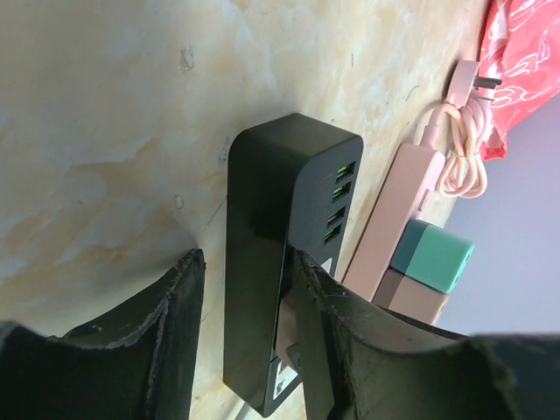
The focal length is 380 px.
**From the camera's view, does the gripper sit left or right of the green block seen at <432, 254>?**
left

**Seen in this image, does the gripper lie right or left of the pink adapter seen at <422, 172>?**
left

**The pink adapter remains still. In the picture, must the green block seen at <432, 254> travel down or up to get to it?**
up

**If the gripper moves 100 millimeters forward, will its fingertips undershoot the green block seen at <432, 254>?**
no

